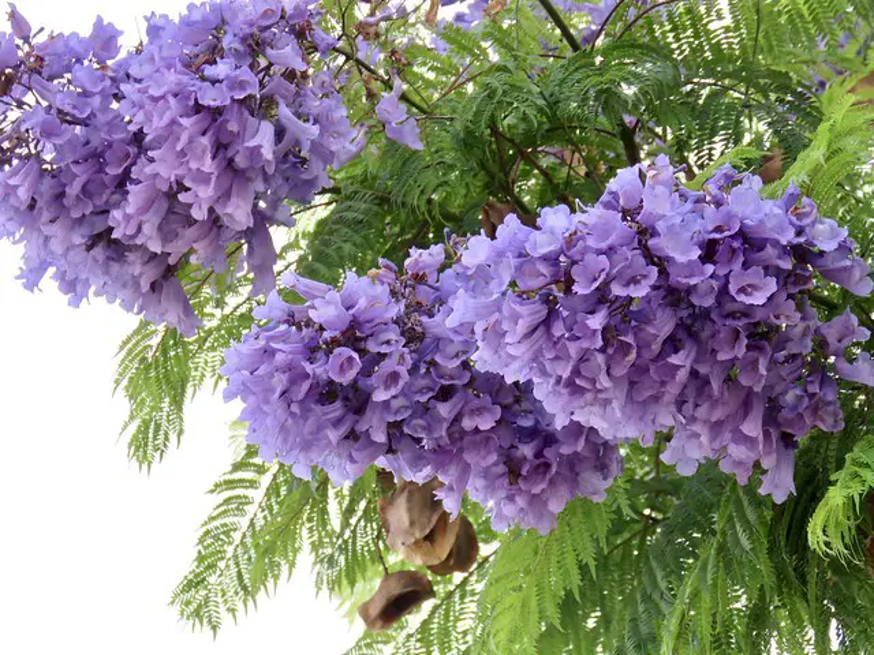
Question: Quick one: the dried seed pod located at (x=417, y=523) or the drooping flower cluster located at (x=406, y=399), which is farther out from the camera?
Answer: The dried seed pod.

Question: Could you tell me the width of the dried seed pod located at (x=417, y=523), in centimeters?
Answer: 4.2 centimeters.

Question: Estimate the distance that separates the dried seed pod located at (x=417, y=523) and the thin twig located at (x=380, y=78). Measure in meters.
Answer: 0.294 meters.

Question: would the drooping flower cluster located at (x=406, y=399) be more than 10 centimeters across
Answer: Yes.

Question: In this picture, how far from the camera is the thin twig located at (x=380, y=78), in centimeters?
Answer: 135.7 centimeters.

